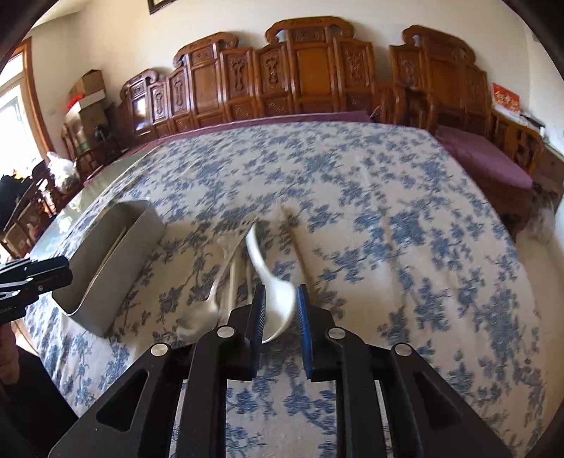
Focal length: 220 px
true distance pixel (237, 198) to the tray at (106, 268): 221 millimetres.
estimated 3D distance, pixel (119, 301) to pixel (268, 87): 1309 millimetres.
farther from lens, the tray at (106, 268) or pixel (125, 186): Pixel (125, 186).
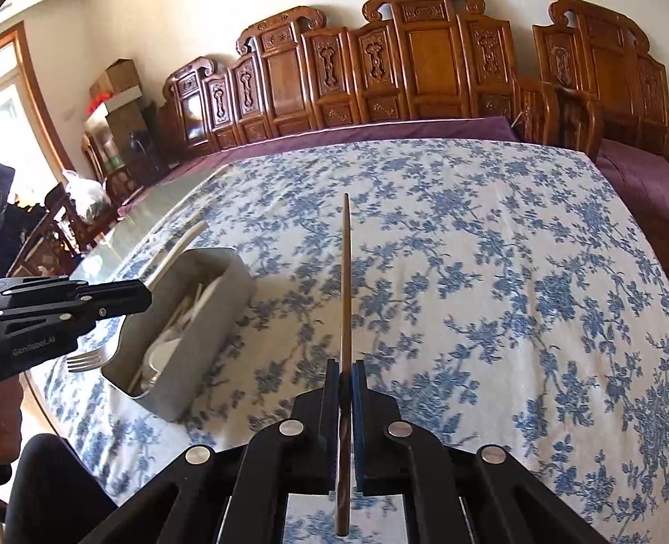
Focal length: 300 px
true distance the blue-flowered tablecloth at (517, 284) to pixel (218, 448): 331 millimetres.
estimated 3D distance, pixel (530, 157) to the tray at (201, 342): 636 millimetres.
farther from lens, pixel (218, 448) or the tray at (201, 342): The tray at (201, 342).
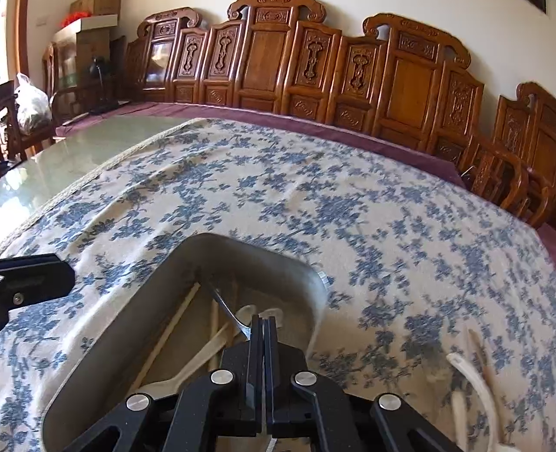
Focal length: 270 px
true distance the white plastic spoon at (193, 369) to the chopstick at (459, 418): 230 millimetres.
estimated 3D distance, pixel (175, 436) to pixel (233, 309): 174 millimetres.
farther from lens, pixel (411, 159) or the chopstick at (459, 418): Pixel (411, 159).
